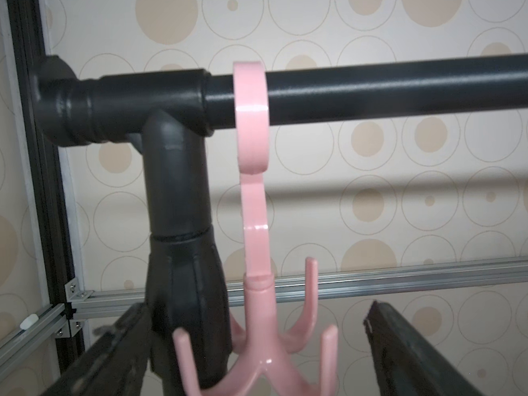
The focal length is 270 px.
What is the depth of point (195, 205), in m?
0.094
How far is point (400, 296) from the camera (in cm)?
50.6
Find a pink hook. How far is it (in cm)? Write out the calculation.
Location: (263, 348)
Edges: (255, 63), (255, 381)
Size in the image = 381 - 63 = 318 px
Real size ≈ 10.4 cm
Depth = focal length × real size / size in the image = 270 × 10.4 / 318 = 8.8 cm
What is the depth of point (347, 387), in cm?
52.5
